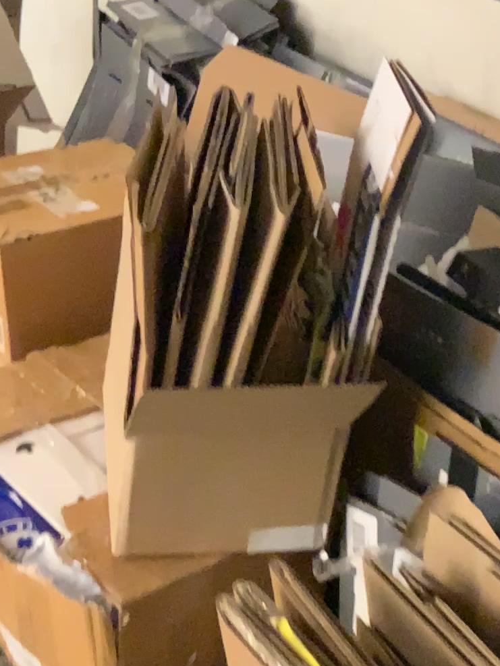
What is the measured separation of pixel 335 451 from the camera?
1.44m

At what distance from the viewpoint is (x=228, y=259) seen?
4.08ft

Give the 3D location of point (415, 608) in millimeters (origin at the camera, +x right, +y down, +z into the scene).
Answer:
(180, 300, 1146)

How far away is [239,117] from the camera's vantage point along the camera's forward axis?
137cm

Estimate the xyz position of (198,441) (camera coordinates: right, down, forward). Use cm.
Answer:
(-6, 13, 131)

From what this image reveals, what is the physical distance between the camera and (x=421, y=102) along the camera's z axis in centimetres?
123

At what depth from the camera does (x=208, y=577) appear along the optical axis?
1427 mm

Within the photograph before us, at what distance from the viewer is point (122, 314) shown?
139 cm

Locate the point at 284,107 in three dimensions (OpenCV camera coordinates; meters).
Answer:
(0.05, -0.31, 1.51)

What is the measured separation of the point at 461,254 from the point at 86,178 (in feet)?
1.97

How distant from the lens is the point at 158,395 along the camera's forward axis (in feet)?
4.05

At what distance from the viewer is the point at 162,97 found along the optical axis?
1.75 meters

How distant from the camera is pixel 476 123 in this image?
206 centimetres
